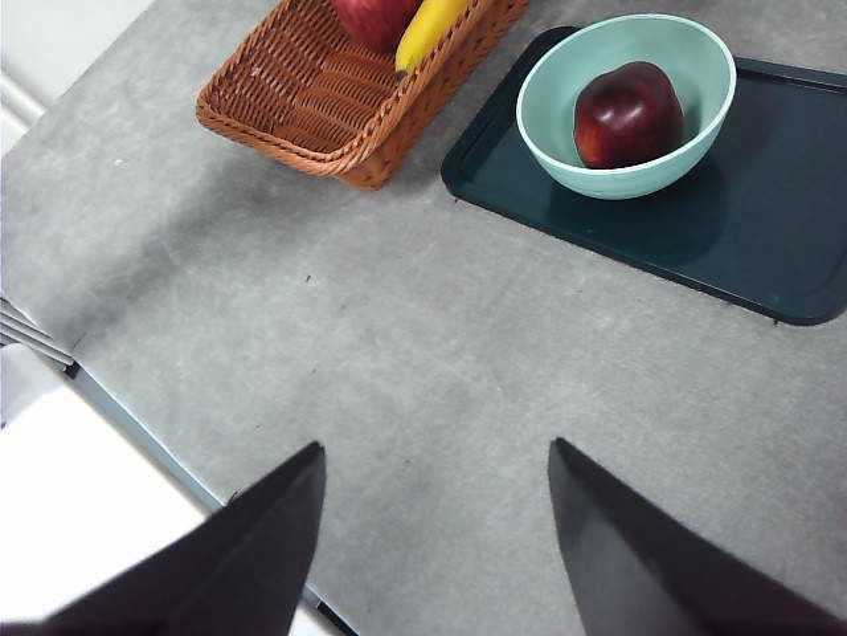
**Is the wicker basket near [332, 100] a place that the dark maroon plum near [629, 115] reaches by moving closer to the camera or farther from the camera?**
farther

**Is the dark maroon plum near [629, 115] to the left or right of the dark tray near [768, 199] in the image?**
left

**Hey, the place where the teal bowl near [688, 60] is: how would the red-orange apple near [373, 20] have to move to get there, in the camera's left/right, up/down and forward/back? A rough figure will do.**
right: 20 cm, down: 9 cm, back: 12 cm

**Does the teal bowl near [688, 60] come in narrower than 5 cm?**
no

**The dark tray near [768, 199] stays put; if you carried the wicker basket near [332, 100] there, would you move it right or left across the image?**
right

